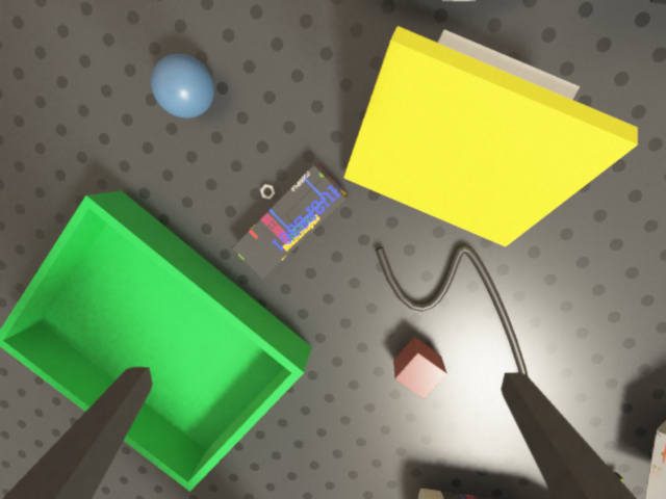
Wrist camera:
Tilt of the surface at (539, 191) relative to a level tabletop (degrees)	47
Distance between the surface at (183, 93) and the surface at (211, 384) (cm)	23.2
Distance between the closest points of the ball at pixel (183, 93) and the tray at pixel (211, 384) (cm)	7.9
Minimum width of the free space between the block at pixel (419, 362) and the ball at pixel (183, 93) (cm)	22.6
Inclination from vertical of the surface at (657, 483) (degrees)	40
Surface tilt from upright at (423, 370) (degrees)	90
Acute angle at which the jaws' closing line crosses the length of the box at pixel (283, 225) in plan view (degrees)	45
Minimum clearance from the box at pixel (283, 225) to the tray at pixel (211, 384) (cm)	2.6
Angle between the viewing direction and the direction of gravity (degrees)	15
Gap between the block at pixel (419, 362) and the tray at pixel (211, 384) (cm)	6.6
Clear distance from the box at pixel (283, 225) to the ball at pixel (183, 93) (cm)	7.8
